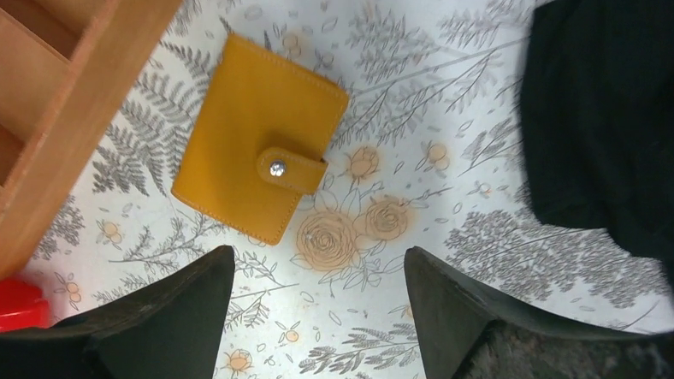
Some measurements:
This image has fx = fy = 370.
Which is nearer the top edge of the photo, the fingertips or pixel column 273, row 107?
pixel column 273, row 107
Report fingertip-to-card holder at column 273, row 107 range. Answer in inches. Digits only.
4.0
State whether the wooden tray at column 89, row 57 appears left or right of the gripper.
left
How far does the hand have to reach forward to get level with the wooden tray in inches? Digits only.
3.7
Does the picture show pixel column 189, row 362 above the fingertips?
no
